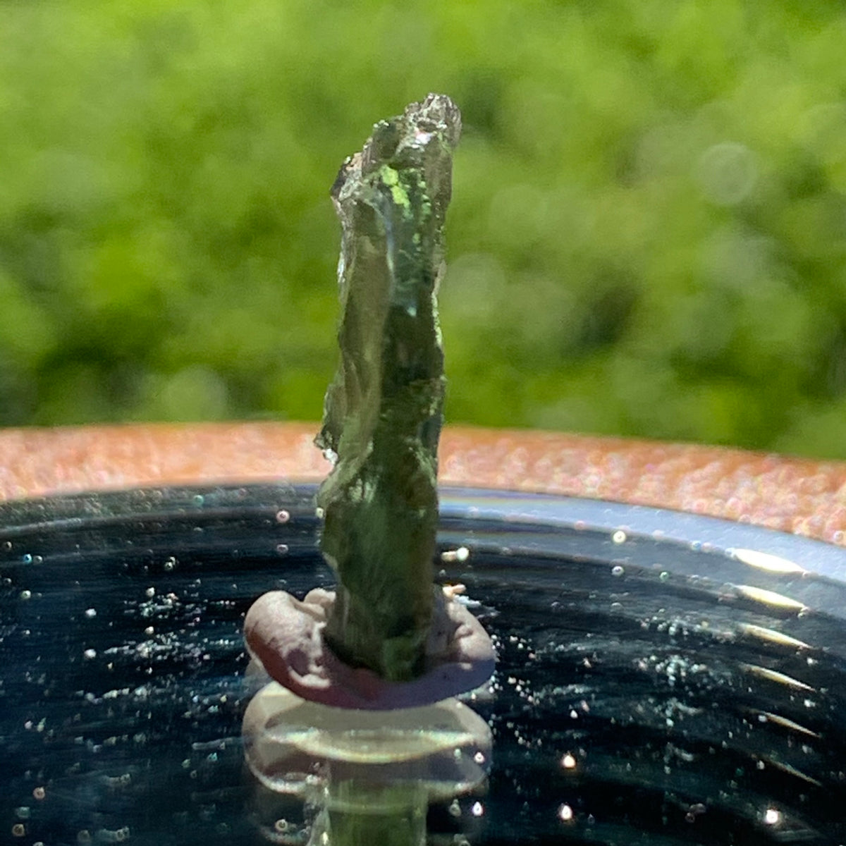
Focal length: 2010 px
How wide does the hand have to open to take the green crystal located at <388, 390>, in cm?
0.5 centimetres.
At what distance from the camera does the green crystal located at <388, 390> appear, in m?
0.087 metres.
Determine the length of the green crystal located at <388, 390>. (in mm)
25 millimetres.
